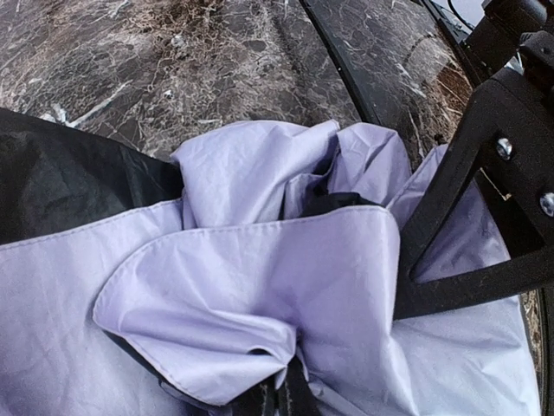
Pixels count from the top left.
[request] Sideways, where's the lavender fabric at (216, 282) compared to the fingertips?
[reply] left 2.0 centimetres
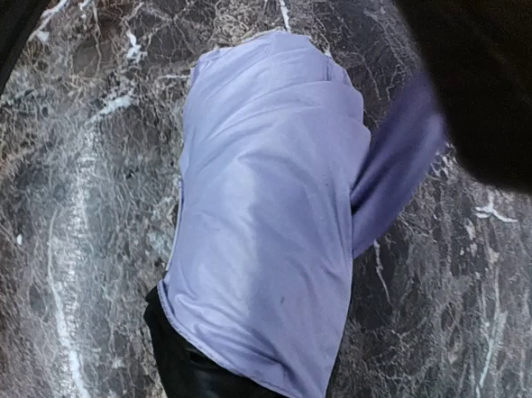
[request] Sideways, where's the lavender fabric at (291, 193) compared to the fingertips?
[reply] right 1.5 centimetres
